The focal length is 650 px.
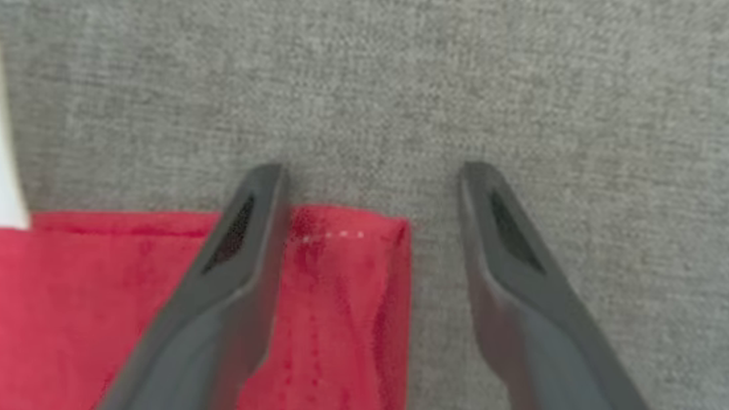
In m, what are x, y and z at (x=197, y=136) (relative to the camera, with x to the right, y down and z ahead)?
(-0.025, -0.010, 0.098)

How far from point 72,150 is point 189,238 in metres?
0.022

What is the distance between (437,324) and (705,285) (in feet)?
0.137

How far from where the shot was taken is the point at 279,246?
0.092m

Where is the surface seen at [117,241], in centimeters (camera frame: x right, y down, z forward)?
(-3.6, 0.5, 9.8)

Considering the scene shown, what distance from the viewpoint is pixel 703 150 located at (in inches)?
3.79

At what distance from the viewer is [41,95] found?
3.85 inches

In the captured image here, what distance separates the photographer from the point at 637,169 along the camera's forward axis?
9.7 cm

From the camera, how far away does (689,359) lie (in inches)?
4.02

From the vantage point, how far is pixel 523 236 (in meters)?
0.085

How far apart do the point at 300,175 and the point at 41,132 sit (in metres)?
0.039

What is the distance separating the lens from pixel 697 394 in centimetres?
10.3

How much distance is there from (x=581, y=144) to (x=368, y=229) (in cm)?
3.4

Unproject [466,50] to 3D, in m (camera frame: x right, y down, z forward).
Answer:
(0.015, -0.023, 0.094)

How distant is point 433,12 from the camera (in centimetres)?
9.4

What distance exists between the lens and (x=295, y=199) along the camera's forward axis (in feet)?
0.325

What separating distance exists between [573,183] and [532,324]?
0.100 ft

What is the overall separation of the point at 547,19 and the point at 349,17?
0.096 feet
